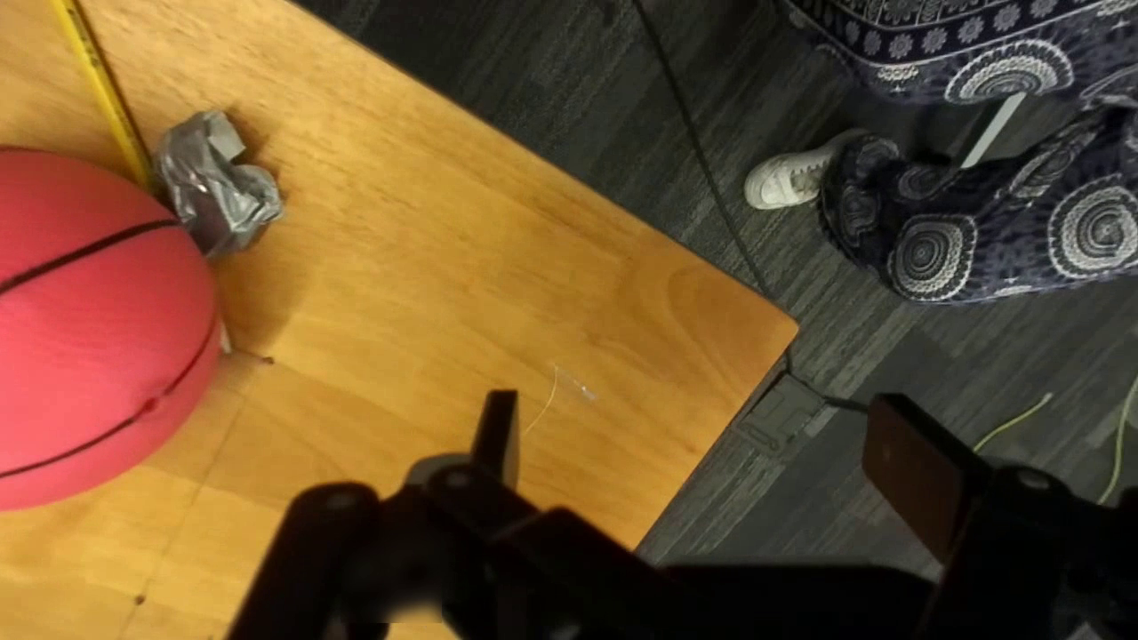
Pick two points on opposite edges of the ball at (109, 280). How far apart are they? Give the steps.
Real span ≈ 10.1 cm
Edges: (109, 172), (109, 479)
Span in the image = 479 − 172 = 307 px
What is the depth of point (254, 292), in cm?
29.0
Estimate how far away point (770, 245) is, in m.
1.312
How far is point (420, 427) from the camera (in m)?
0.330
